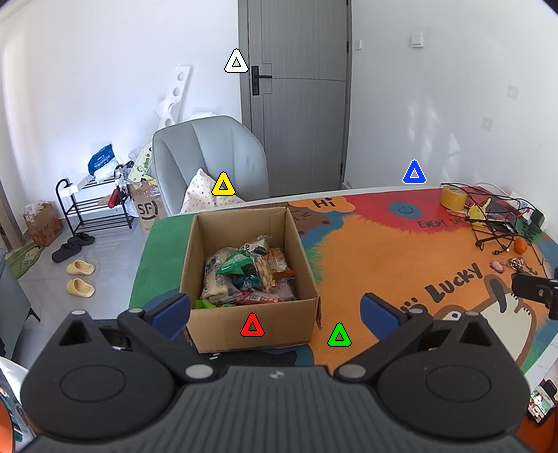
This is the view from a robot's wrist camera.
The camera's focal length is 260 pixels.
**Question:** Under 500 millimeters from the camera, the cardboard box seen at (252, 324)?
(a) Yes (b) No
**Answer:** a

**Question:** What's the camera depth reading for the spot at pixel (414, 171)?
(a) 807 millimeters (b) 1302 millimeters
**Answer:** b

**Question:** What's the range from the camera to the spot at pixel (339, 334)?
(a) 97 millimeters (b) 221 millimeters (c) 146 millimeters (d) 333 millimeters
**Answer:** d

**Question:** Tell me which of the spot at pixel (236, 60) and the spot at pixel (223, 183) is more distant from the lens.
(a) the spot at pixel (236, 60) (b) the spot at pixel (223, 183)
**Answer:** a

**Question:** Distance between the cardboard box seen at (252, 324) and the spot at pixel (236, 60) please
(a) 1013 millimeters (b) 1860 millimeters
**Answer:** b

